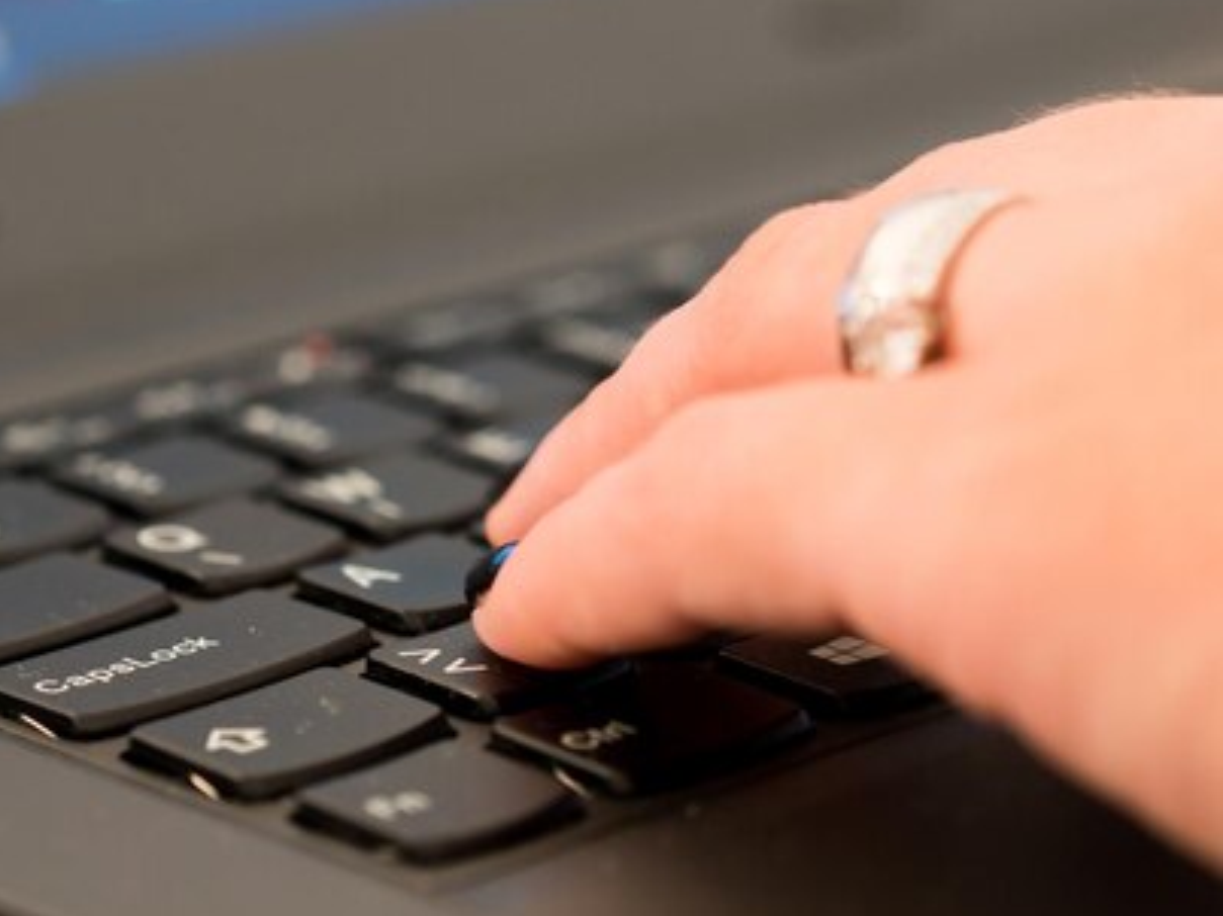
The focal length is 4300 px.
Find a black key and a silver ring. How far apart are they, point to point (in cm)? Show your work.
Black key: pixel (171, 665), depth: about 32.0 cm
Silver ring: pixel (908, 280), depth: about 29.9 cm
Difference in the image plane: about 5.9 cm
Depth difference = 32.0 - 29.9 = 2.1 cm
Total distance = sqrt(difference in the image plane^2 + depth difference^2) = sqrt(5.9^2 + 2.1^2) = 6.3 cm
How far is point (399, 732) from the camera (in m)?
0.307
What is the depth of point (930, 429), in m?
0.283
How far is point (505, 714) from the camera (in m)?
0.312
